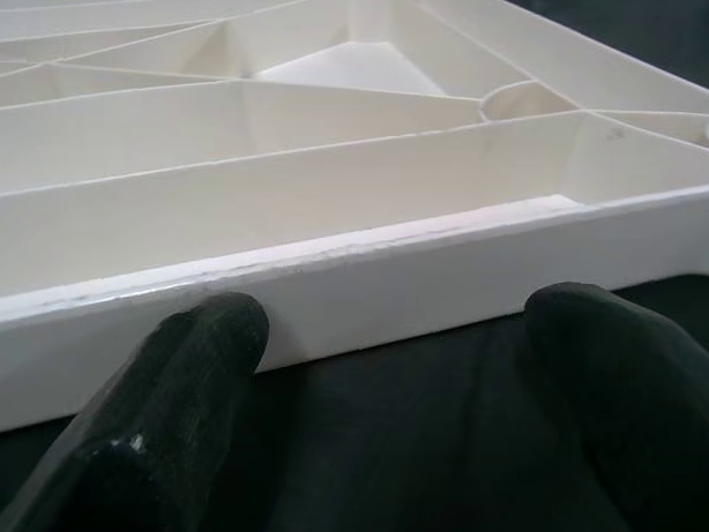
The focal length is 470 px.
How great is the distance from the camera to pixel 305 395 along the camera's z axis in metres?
0.110

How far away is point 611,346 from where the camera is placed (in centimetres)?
7.4

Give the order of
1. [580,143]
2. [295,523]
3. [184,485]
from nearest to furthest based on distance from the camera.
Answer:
[184,485], [295,523], [580,143]

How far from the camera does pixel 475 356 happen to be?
118 millimetres

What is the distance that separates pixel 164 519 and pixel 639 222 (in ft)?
0.357

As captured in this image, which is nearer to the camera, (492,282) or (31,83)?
(492,282)

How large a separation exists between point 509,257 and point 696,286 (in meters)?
0.057

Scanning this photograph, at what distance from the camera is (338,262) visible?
3.87 inches

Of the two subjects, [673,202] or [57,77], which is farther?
[57,77]

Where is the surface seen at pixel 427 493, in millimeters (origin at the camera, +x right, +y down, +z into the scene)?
(15, 45, 93)

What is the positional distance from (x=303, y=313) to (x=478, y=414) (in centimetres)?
4.6

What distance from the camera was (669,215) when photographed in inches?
4.12

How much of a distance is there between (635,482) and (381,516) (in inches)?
1.79

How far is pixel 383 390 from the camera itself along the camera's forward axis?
11.1 cm

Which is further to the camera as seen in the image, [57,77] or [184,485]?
[57,77]

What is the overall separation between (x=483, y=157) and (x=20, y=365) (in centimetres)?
12.3

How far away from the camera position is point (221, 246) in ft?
0.428

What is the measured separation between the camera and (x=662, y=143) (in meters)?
0.124

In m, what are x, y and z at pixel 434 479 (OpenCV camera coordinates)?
(0.016, 0.044, 0.095)

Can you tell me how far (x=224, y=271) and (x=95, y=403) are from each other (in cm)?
4.1

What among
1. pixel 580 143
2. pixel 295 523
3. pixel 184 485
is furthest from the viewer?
pixel 580 143

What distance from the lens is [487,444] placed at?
10.0 centimetres

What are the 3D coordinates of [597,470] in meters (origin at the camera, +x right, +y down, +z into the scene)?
(0.048, 0.040, 0.091)
